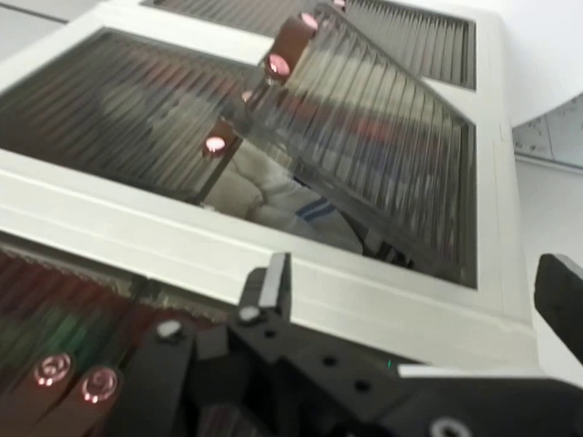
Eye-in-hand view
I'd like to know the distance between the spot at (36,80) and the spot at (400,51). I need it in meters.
roughly 0.377 m
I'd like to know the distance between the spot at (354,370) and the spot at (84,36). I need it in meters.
roughly 0.474 m
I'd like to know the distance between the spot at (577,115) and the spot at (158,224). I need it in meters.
roughly 1.096 m
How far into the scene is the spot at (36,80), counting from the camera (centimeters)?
Close to 40.4 cm.
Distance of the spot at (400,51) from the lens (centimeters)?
Maybe 52.3 cm.
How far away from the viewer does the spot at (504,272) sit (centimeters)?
Roughly 29.5 cm.
